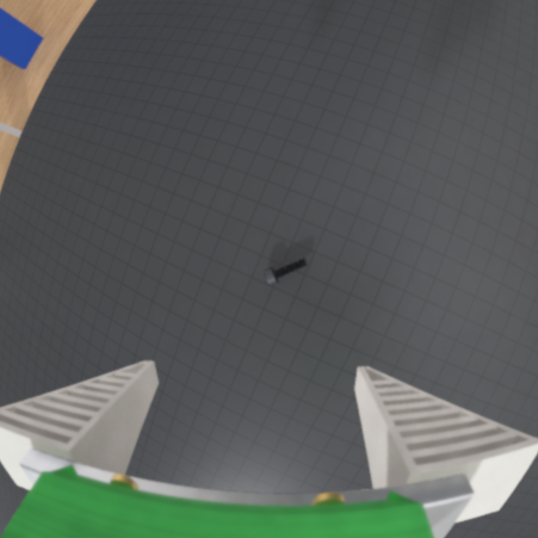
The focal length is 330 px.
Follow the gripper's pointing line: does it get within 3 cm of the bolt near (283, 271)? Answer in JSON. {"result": true}
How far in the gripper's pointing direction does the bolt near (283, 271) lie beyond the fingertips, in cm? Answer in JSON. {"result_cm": 8.3}
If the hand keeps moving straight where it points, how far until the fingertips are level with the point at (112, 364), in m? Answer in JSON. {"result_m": 0.089}
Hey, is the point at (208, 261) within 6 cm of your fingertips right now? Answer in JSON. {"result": false}
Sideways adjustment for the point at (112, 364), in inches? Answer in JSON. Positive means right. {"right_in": -4.4}
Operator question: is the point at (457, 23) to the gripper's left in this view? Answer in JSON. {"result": false}
